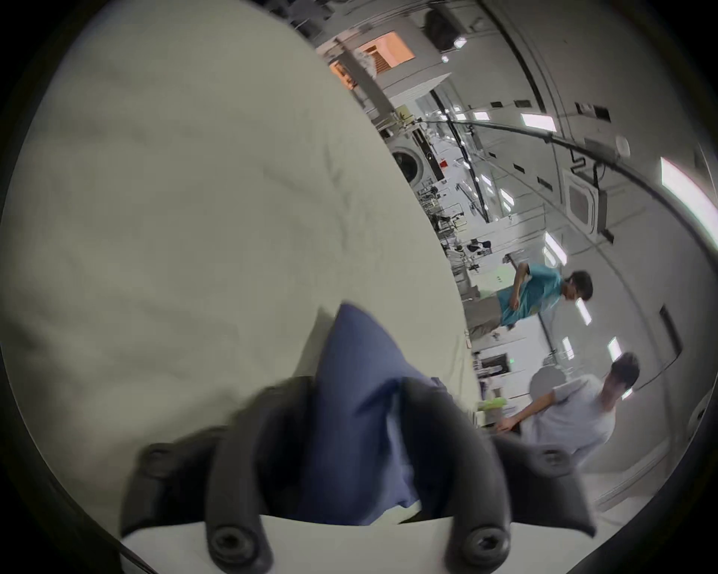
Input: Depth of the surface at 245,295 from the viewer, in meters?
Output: 0.091 m
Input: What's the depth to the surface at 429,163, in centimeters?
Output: 176.1 cm
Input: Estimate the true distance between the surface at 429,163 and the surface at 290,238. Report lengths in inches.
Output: 84.1 in
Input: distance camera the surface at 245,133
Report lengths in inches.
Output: 4.5 in
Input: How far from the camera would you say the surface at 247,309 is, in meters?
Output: 0.090 m
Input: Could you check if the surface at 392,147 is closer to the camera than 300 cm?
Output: Yes
